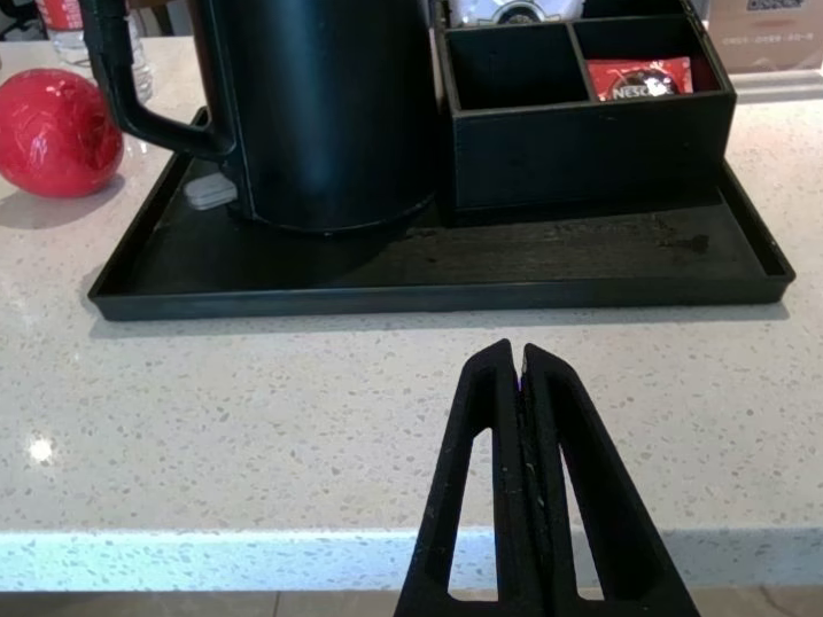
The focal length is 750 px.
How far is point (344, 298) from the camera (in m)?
0.38
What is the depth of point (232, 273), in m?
0.42
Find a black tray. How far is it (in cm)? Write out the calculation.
Location: (200, 265)
Edges: (121, 238), (762, 221)
Span in pixels = sqrt((762 - 121)^2 + (238 - 221)^2) = 641 px
True span ≈ 36.1 cm
Depth = focal length * true span / span in pixels = 750 * 36.1 / 641 = 42.2 cm
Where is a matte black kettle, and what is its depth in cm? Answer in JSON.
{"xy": [317, 137], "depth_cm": 39.9}
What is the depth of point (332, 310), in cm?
38.6
